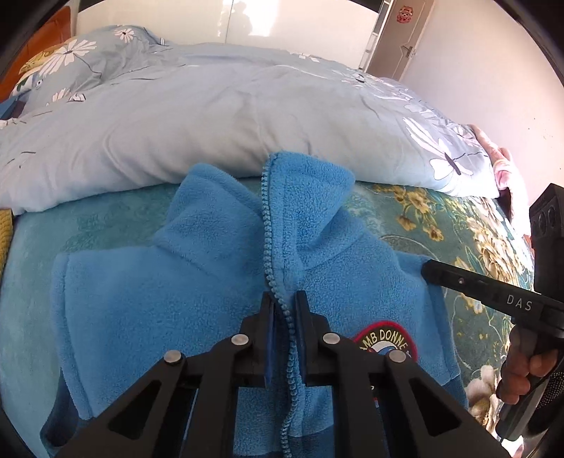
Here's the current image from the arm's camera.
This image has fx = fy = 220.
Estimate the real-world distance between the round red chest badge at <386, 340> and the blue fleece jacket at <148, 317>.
5.8 inches
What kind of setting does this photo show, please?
It shows a bed in a room with pale walls.
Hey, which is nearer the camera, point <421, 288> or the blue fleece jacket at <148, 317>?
the blue fleece jacket at <148, 317>
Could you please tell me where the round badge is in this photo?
The round badge is on the front of the blue fleece garment.
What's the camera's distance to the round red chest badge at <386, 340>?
4.9 inches
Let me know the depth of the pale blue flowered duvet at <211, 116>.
8.2 inches
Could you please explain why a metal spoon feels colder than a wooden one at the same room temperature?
Metal conducts heat away from your hand faster than wood does.
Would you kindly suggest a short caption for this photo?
Gripper reaching towards a blue fleece
